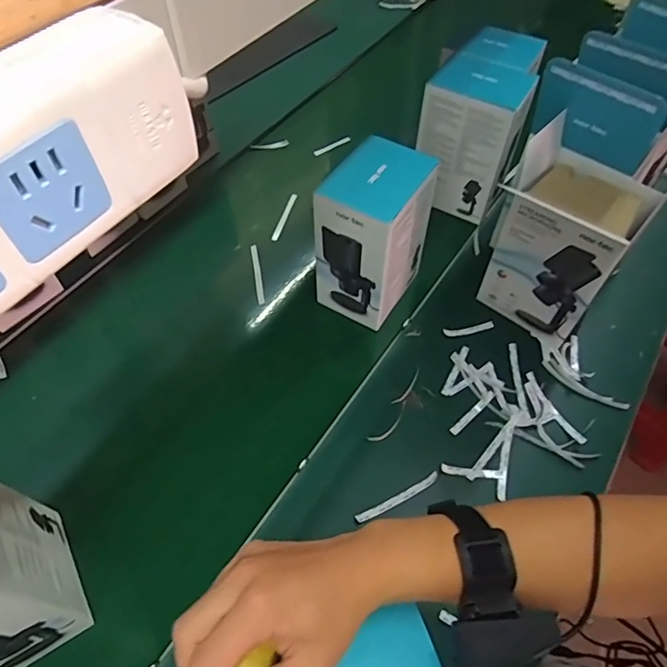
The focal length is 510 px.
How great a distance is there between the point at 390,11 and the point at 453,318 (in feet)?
3.335

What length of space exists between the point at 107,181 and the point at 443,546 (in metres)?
0.289

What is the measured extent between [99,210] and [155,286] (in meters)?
0.908

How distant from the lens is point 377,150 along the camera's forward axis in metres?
0.705

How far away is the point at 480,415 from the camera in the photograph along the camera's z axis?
0.737 metres

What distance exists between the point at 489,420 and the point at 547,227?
0.277m

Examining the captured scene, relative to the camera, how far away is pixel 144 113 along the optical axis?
0.164 metres

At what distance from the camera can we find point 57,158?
147 millimetres

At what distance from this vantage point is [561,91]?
62.4 centimetres

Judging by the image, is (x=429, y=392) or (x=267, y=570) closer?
(x=267, y=570)

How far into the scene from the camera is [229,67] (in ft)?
4.397

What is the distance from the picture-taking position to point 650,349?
2.631ft

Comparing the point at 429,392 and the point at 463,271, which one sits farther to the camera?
the point at 463,271

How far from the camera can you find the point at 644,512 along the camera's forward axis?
13.40 inches

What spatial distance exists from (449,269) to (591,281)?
25.7 cm

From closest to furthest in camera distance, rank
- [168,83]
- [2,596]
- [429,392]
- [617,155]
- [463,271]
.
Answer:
[168,83] → [2,596] → [617,155] → [429,392] → [463,271]

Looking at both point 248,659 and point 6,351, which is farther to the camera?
point 6,351

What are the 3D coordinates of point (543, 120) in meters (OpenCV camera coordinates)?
(0.281, -0.284, 0.677)

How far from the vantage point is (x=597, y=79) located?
22.38 inches

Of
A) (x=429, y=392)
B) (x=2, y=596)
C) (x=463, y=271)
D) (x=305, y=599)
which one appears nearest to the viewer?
(x=305, y=599)

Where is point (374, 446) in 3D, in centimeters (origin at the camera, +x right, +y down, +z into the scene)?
(5.7, 15.6, 70.7)

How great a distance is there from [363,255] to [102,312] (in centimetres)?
54.2

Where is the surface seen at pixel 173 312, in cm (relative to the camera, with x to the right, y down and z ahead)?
(-32.6, -4.3, 104.5)
